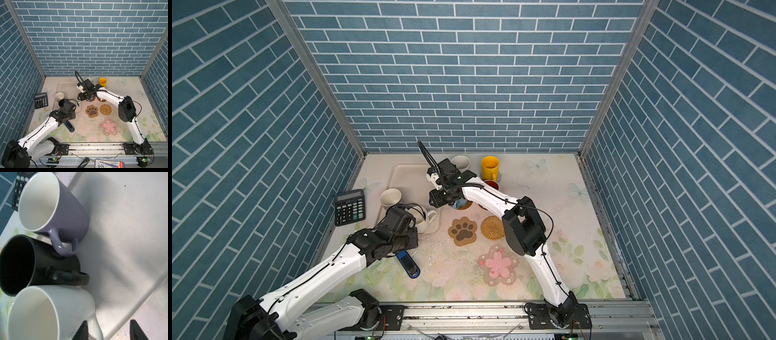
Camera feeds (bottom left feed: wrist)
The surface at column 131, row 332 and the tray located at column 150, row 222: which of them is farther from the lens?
tray located at column 150, row 222

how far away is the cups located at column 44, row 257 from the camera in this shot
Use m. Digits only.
0.162

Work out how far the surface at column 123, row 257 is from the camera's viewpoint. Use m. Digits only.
0.183

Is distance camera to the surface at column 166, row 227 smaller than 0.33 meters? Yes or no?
yes

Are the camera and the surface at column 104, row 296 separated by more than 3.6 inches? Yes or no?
yes

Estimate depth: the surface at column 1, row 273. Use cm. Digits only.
18.3

